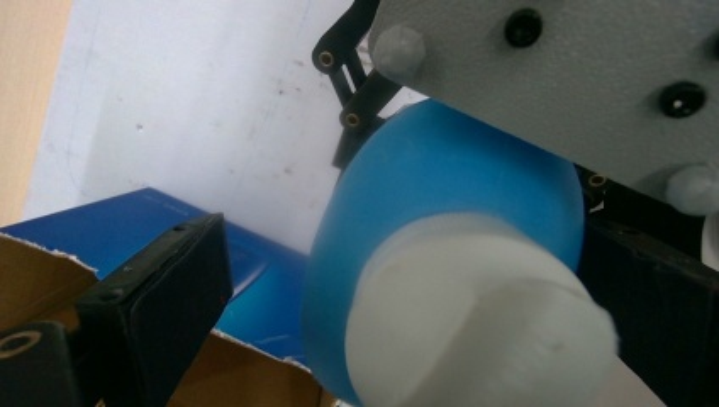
Prompt: distance camera the spot at pixel column 168, row 129
No need to be exact.
Response: 37 cm.

Prompt: Find the depth of the spot at pixel column 155, row 358. No need to be exact.
Response: 7 cm.

Prompt: How far from the camera would you say the spot at pixel column 146, row 321 is? No need to be exact.
Response: 6 cm.

Prompt: how far is it the spot at pixel column 202, row 27 to the spot at pixel column 100, row 104
No need to be exact.
Response: 13 cm.

Prompt: Is the spot at pixel column 202, row 27 less than 27 cm from the camera? Yes or no?
Response: No.

Prompt: How far does the camera sit from the spot at pixel column 100, row 104? No need to be exact.
Response: 36 cm.

Prompt: Tell me which of the spot at pixel column 156, row 216 and the spot at pixel column 111, row 190 sits nearer to the lens.
Response: The spot at pixel column 156, row 216.

Prompt: What's the 3D distance the spot at pixel column 111, row 190 to the spot at pixel column 168, row 129? No need to be exact.
Response: 9 cm.

